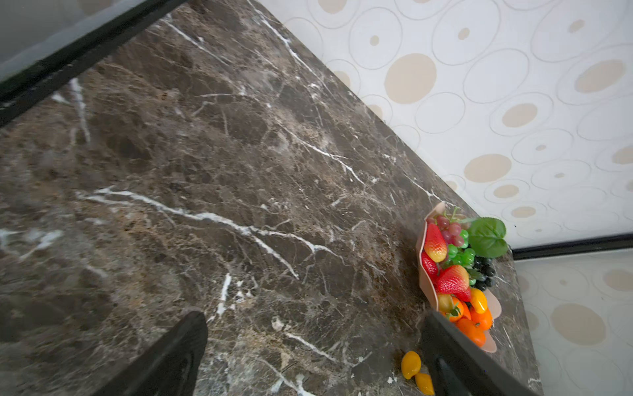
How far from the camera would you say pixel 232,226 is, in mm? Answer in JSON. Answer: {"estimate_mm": 268}
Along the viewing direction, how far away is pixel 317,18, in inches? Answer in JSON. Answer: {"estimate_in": 17.4}
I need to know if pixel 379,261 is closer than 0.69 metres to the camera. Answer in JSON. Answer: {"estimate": true}
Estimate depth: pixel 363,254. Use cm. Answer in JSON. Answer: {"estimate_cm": 37.6}
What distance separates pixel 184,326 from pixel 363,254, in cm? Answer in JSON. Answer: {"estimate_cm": 32.5}
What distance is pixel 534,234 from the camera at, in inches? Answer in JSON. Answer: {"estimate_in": 29.3}
